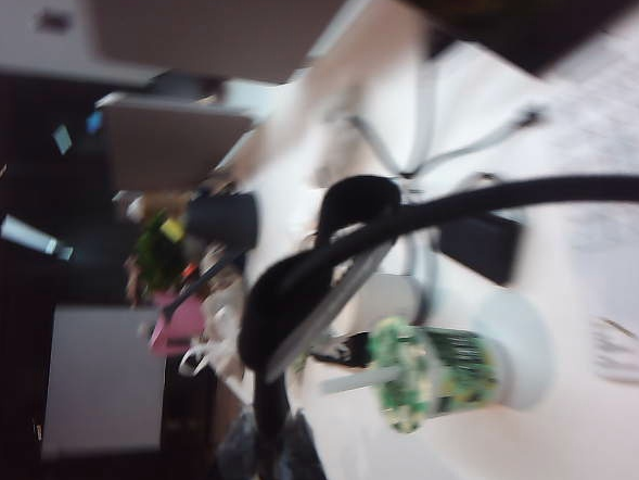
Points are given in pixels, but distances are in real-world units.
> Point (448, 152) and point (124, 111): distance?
0.809 m.
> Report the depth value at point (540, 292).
0.384 m.
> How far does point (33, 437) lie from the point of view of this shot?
4.160 m.
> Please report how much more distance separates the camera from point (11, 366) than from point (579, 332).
3.741 m.
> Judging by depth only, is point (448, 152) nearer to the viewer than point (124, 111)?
Yes.
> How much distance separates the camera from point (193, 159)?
1.431 m.
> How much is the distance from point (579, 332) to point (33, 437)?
4.864 m.
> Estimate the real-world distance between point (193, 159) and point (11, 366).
3.665 m.
